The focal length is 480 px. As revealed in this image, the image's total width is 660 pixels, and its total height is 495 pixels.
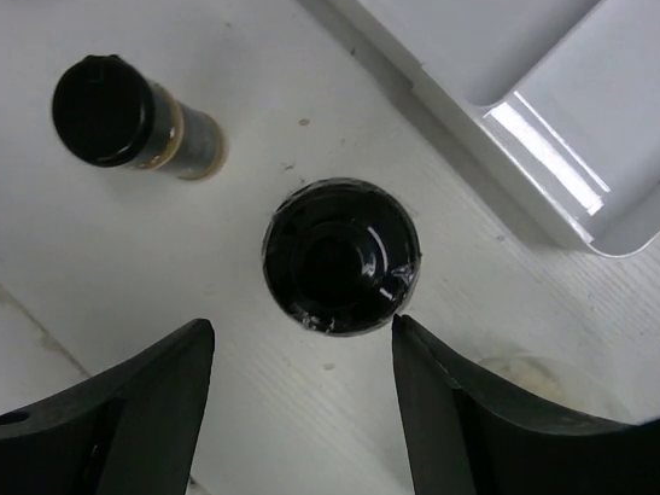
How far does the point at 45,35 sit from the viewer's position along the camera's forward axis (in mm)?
282

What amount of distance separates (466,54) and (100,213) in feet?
0.761

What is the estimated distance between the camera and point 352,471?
0.951 ft

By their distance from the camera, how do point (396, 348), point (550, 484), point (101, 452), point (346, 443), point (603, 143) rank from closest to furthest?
1. point (550, 484)
2. point (101, 452)
3. point (396, 348)
4. point (603, 143)
5. point (346, 443)

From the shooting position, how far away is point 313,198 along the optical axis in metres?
0.167

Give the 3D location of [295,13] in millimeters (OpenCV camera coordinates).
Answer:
(-20, -132, 272)

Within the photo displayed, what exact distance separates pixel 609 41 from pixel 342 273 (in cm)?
21.7

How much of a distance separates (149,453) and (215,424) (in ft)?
0.713

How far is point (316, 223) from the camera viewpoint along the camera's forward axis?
0.156 metres

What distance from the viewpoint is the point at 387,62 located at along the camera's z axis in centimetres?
27.0

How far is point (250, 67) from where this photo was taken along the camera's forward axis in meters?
0.276

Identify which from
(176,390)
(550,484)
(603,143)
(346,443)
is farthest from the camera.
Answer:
(346,443)

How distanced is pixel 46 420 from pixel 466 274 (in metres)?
0.240

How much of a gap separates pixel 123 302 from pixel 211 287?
58 millimetres

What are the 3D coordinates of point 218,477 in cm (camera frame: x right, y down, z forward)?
(-7.1, 14.7, 29.6)

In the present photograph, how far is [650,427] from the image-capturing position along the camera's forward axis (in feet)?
0.126

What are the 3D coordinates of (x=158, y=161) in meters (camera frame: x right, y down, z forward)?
(-0.072, -0.036, 0.200)

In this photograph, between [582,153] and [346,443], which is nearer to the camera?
[582,153]

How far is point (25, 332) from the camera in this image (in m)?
0.294

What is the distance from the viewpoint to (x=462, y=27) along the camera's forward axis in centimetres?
26.4

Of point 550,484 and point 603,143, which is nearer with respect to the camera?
point 550,484

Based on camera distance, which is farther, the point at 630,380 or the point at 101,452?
the point at 630,380
